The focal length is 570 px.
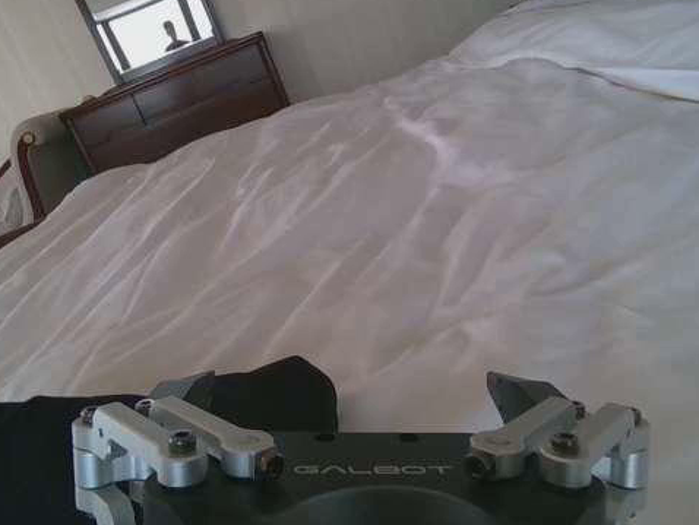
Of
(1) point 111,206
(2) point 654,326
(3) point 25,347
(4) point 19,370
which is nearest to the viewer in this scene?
(2) point 654,326

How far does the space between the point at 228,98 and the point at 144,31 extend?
77.0cm

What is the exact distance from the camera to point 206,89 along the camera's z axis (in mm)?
2963

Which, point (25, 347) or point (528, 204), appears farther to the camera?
point (25, 347)

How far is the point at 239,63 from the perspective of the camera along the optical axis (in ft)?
9.625

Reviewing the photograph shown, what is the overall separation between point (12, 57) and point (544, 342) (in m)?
3.776

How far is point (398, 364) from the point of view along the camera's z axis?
1.159ft

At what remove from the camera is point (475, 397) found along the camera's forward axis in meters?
0.310

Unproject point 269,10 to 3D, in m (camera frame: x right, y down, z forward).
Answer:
(-0.466, -1.471, 3.306)

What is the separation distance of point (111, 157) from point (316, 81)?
4.219 ft

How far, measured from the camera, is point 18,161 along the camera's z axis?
2.740 metres

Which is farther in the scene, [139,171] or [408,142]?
[139,171]

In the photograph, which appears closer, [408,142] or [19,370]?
[19,370]

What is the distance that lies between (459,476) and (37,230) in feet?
4.082

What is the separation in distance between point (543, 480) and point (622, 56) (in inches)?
27.96

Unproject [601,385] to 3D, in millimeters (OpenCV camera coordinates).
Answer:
(123, 60, 287)

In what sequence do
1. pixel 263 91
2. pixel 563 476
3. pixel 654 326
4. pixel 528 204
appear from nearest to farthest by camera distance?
1. pixel 563 476
2. pixel 654 326
3. pixel 528 204
4. pixel 263 91

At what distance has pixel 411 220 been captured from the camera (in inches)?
21.89

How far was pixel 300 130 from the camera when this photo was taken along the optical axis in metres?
1.220

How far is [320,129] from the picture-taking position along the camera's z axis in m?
1.160

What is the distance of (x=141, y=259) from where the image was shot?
2.345 feet

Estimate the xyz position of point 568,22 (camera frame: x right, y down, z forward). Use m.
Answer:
(0.339, -0.373, 0.895)

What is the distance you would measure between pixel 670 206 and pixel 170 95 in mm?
2930
